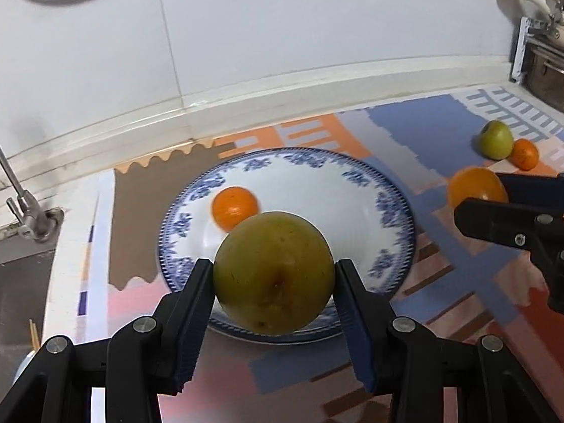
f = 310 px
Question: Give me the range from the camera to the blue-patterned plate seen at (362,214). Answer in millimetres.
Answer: around 263 millimetres

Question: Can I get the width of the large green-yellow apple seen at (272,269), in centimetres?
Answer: around 4.2 centimetres

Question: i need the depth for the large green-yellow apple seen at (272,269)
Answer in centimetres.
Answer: around 9.4 centimetres

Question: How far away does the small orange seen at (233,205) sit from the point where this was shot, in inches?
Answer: around 9.7 inches

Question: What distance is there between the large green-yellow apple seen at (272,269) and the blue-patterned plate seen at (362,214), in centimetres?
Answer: around 18.7 centimetres

